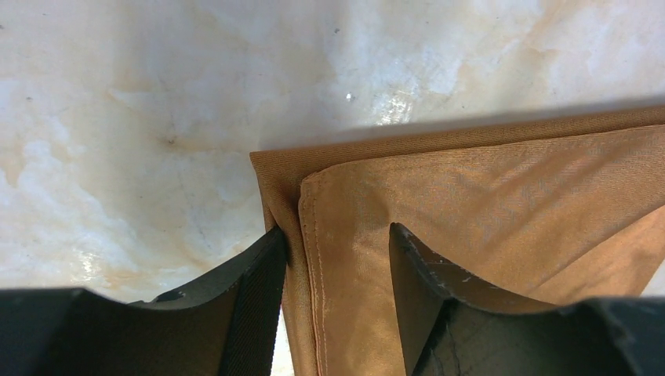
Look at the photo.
What forward distance along the gripper's pointing direction separates the fingertips from the cloth at 532,197? In cm, please. Reply in plain English. I'd say 2.2cm.
I'm aiming for the cloth at 532,197: left or right from here? Reply in plain English. Confirmed: right.
